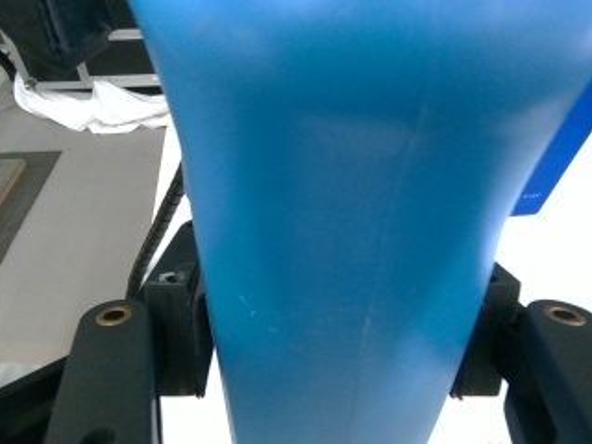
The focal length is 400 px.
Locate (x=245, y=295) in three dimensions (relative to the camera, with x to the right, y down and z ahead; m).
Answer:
(-0.008, 0.011, 0.061)

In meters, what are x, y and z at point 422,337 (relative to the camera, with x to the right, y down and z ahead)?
(0.020, 0.019, 0.067)

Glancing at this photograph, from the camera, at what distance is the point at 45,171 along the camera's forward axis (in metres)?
1.451

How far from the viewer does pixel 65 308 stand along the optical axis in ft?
3.420

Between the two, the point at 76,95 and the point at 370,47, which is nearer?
the point at 370,47

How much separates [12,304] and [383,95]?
4.236ft

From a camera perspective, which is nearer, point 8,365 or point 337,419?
point 337,419

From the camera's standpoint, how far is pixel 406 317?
62 millimetres

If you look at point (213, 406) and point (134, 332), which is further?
point (213, 406)

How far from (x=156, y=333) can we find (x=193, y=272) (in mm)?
13

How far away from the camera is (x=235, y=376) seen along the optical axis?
0.247 ft

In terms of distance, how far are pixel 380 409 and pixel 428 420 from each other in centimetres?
1.6

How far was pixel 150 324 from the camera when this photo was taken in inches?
2.70

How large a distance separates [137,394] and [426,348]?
46 millimetres

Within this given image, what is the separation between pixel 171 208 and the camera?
298 mm

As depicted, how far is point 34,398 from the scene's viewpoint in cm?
6.3

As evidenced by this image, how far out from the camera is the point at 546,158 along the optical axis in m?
0.362
